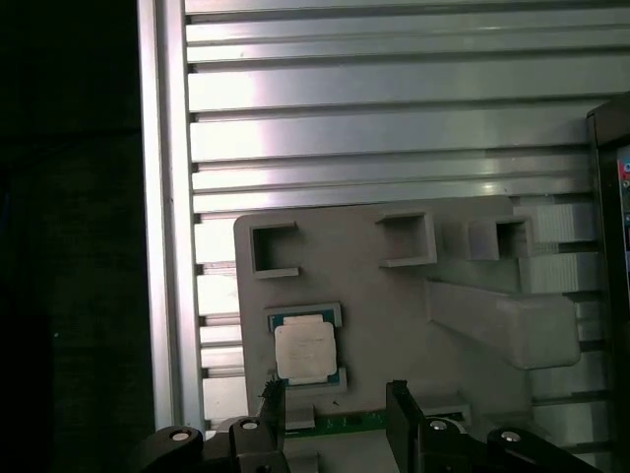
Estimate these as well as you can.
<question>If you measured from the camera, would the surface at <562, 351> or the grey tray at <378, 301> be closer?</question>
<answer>surface at <562, 351></answer>
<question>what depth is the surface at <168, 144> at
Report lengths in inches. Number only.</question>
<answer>12.0</answer>
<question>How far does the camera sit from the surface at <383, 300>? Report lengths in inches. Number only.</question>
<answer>11.7</answer>
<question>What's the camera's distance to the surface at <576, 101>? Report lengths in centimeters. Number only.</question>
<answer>31.3</answer>
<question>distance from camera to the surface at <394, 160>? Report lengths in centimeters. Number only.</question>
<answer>30.9</answer>
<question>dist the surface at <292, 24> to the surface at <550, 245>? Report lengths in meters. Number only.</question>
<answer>0.273</answer>
